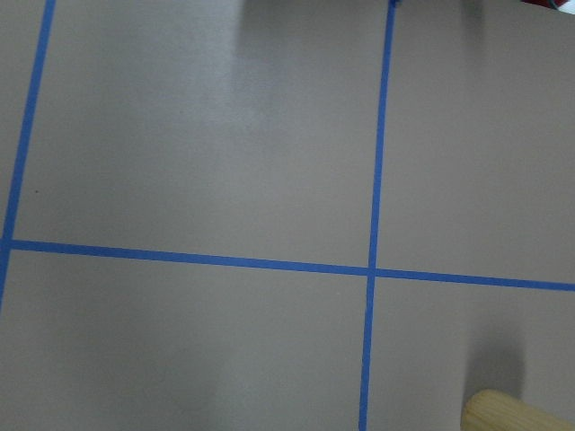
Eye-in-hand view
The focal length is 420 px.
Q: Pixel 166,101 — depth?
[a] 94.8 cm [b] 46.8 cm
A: b
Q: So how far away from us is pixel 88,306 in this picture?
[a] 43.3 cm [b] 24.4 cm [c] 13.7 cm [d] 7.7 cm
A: a
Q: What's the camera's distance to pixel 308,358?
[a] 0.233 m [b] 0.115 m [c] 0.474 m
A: c
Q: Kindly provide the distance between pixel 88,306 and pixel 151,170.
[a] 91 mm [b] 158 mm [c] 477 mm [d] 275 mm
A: b
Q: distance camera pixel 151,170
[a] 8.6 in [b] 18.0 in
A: b
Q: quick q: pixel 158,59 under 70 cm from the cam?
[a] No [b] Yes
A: b
